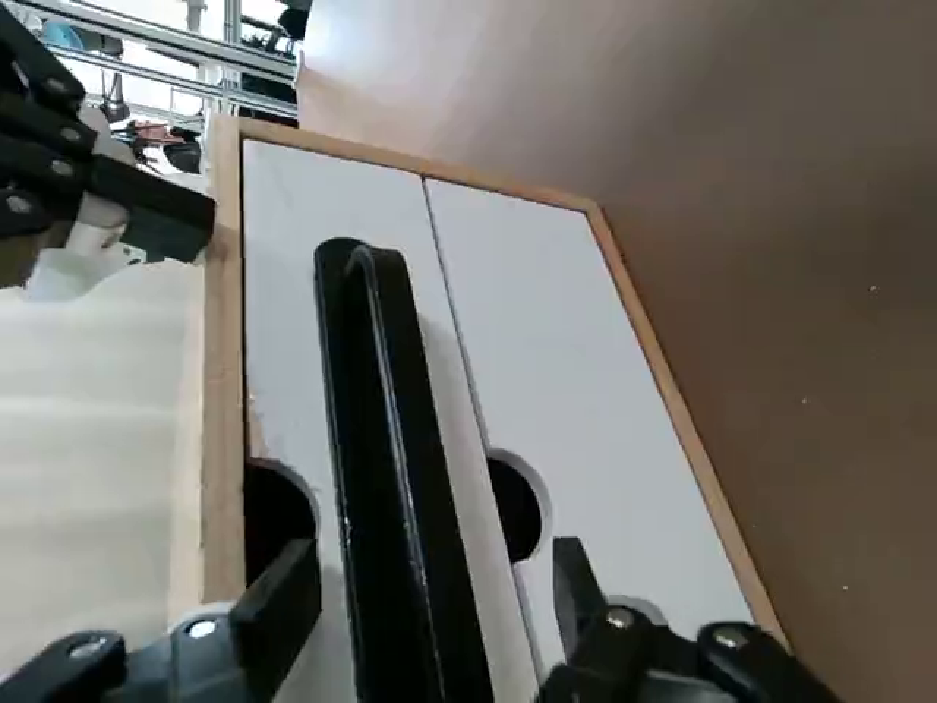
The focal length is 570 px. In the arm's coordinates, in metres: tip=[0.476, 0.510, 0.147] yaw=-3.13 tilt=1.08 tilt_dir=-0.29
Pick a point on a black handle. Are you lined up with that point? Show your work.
Black handle: pixel (382, 485)
Going straight down, the gripper lands at: (439, 552)
Offset right in the image ≈ -0.017 m
Offset up in the image ≈ 0.017 m
Image right, in the arm's axes = (cos(yaw), sin(yaw)) = (cos(-3.13), sin(-3.13)) = (-1.000, -0.012)
Image up, in the arm's axes = (-sin(yaw), cos(yaw)) = (0.012, -1.000)
Move = offset right × image right + offset up × image up = -0.017 × (-1.000, -0.012) + 0.017 × (0.012, -1.000) = (0.017, -0.017) m
Goal = tip + move = (0.476, 0.510) + (0.017, -0.017) = (0.493, 0.493) m
Length of the move = √(0.017² + (-0.017)²) = 0.024 m
Lined up (within 0.02 m)? 0.024 ≥ 0.02, so no
